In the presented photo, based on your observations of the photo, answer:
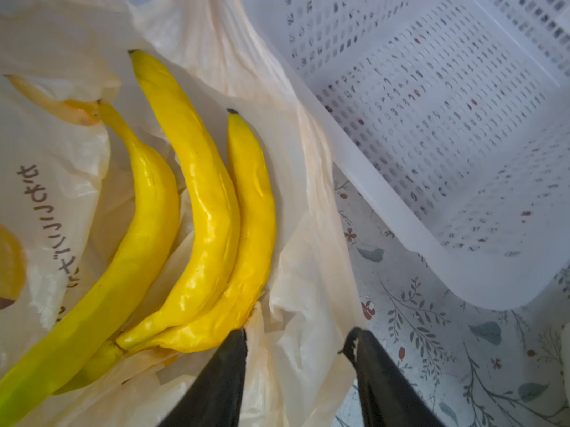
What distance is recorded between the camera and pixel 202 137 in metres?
0.176

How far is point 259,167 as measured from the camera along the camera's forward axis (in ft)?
0.646

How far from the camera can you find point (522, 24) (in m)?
0.269

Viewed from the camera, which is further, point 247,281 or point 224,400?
point 247,281

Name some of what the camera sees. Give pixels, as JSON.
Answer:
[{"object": "open tan plastic bag", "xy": [305, 259]}]

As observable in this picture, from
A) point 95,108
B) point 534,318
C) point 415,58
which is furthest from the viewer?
point 415,58

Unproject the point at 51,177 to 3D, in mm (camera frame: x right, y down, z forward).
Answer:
(-155, -23, 170)

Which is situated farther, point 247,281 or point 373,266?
point 373,266

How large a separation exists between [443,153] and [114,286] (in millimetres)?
326

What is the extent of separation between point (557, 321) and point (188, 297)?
0.349 m

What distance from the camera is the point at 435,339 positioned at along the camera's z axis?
0.731 ft

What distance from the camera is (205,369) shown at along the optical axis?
76 mm

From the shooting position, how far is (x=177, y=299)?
0.176 meters

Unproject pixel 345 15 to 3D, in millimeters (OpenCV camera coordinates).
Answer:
(68, -206, 258)

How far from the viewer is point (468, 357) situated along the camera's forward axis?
8.65 inches

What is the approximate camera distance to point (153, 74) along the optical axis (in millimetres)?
169

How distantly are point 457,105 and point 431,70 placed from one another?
5.0 centimetres

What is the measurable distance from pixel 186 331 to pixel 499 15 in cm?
47.4
